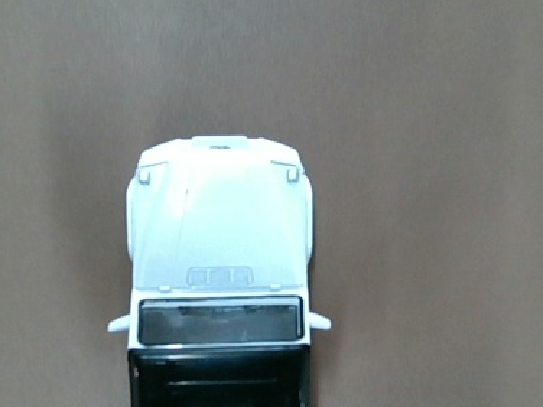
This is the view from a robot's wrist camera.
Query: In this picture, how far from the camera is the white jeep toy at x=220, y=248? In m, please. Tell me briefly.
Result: About 0.144 meters from the camera.
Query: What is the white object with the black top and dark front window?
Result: A toy jeep
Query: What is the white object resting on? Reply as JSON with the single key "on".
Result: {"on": "plain brown surface"}
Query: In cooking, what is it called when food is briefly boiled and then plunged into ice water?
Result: Blanching
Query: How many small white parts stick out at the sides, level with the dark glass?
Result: Two
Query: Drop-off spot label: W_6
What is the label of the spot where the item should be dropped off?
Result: The item should go to the spot labeled W_6.
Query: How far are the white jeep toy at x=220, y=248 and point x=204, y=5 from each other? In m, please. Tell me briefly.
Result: Close to 0.078 meters.
